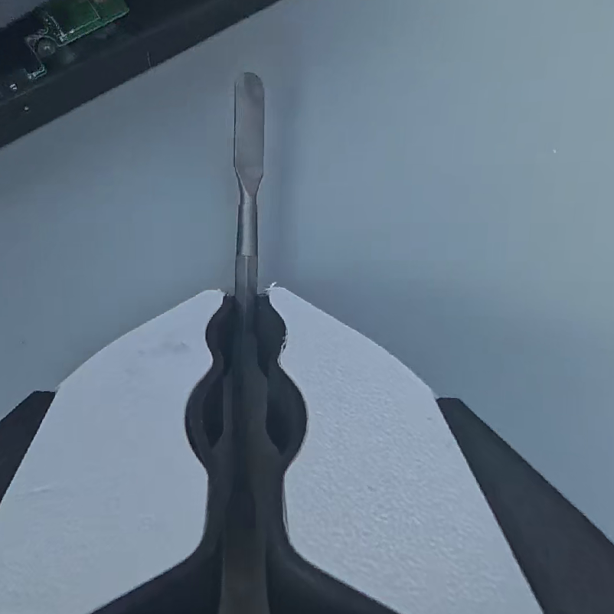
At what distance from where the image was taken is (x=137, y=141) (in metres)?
0.15

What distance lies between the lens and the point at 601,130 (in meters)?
0.18

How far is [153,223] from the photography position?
149 mm

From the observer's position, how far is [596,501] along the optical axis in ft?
0.54
